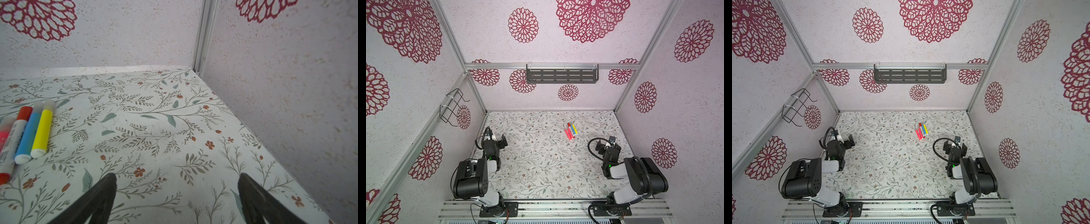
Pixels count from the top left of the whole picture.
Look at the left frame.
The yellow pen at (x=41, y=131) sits 25.1 centimetres from the gripper's fingertips.
